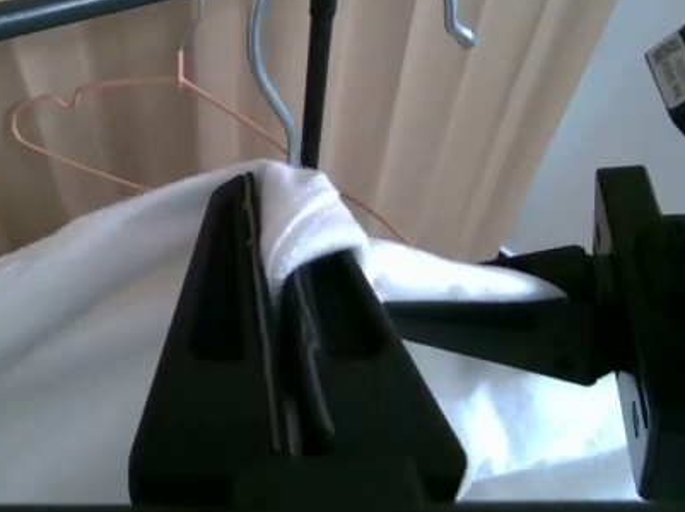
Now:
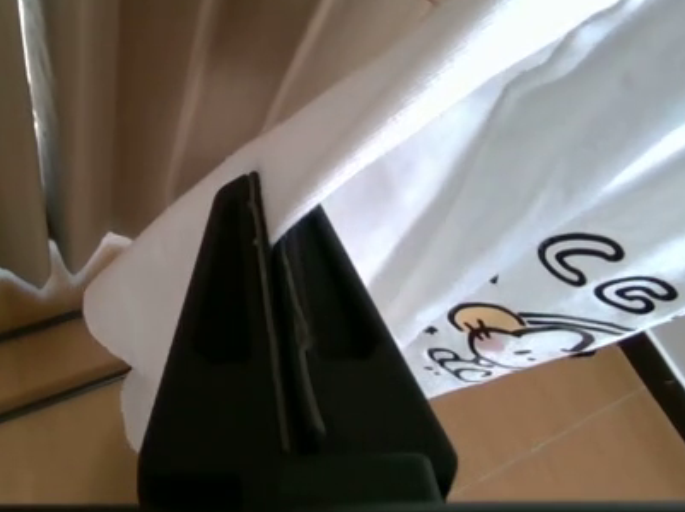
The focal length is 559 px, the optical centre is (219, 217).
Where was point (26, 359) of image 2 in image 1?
out of view
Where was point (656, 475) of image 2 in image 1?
out of view
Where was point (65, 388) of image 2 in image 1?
out of view
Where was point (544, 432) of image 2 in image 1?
out of view
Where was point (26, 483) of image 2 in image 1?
out of view
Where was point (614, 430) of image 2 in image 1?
out of view
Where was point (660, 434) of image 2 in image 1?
out of view
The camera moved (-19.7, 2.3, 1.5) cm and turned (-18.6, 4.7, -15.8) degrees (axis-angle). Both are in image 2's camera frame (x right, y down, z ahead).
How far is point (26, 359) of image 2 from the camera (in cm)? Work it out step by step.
Same point in image 1: out of view, so can't triangulate
Estimated depth ≈ 118.7 cm
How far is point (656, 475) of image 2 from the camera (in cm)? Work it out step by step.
Same point in image 1: out of view, so can't triangulate
Estimated depth ≈ 134.0 cm
